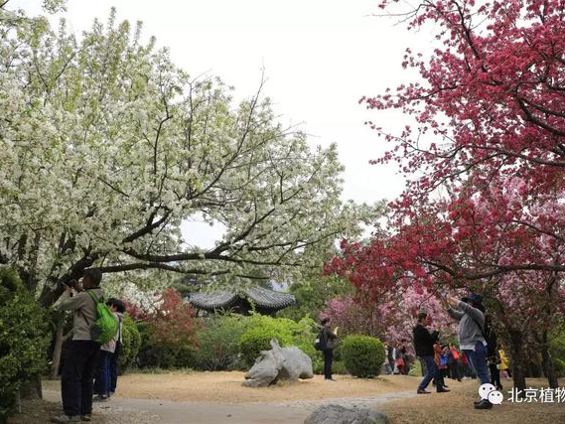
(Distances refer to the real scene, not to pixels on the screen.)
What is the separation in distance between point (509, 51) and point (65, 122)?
5265 mm

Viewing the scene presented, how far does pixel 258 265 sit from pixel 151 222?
196cm

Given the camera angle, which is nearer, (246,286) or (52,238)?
(52,238)

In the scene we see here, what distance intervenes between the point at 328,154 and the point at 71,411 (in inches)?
187

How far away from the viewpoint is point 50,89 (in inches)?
297

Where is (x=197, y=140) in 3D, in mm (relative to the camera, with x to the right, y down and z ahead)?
(-1143, -957, 6682)

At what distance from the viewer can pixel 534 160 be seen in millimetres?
6040

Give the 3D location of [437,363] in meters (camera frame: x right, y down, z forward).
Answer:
(3.70, 3.63, 11.83)

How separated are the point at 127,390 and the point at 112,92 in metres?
6.97

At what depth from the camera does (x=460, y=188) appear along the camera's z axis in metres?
8.17

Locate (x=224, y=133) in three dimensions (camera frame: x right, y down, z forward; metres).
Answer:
(-0.78, -1.06, 6.72)

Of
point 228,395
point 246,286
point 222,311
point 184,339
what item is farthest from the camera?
point 222,311

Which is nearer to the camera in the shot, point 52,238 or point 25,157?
point 25,157

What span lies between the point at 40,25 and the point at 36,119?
1.50 metres

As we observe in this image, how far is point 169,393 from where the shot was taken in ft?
36.1

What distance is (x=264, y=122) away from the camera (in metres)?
7.19

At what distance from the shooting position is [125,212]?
247 inches

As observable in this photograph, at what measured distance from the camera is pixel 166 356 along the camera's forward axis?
19586mm

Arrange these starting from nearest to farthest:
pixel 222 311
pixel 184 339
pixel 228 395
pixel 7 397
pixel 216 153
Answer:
pixel 7 397 < pixel 216 153 < pixel 228 395 < pixel 184 339 < pixel 222 311

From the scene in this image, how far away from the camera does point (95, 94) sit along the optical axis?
309 inches

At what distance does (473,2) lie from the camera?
6397 mm

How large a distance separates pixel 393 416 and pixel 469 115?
4204 mm
